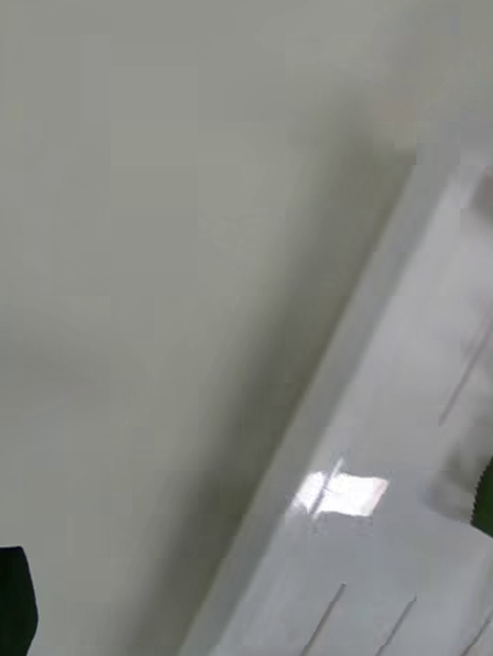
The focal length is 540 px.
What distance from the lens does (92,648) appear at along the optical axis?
27.5 centimetres

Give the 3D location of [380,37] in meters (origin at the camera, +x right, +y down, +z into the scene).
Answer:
(0.047, -0.102, 0.180)

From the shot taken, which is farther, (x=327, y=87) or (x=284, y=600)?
(x=284, y=600)

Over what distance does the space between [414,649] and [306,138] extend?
29.0 centimetres

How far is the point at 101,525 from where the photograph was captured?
0.803 ft

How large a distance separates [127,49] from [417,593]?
295mm

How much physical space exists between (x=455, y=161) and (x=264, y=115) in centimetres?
7.8

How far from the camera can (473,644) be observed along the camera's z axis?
0.319m

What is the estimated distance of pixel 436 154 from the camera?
0.201 metres

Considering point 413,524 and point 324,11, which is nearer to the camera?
point 324,11

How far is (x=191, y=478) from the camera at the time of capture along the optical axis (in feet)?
0.797

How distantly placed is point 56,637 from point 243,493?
0.387 feet

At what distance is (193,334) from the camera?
215mm

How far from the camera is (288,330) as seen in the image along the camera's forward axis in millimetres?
221

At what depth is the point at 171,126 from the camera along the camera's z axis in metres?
0.181

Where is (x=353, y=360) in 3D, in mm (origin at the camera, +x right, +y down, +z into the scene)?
(45, 14, 227)

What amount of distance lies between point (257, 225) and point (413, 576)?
0.682 ft

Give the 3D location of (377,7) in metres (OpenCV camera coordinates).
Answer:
(0.045, -0.110, 0.176)

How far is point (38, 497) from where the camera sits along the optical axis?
23.3cm

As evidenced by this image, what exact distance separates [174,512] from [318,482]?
0.067m
